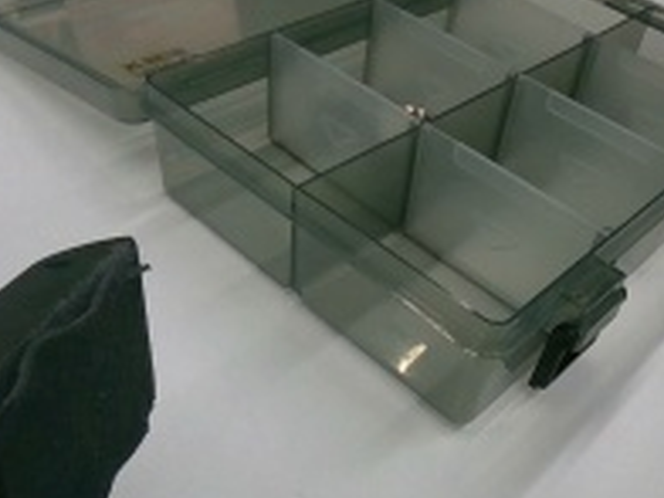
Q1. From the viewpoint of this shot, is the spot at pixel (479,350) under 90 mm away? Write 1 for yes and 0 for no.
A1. 0

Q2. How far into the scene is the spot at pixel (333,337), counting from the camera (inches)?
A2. 8.2 in

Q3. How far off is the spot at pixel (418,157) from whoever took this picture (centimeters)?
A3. 21.9 cm

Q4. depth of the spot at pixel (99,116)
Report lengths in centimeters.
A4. 27.8 cm

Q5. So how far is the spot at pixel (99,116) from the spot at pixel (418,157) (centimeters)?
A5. 12.5 cm

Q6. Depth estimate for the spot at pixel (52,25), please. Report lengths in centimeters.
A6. 31.4 cm

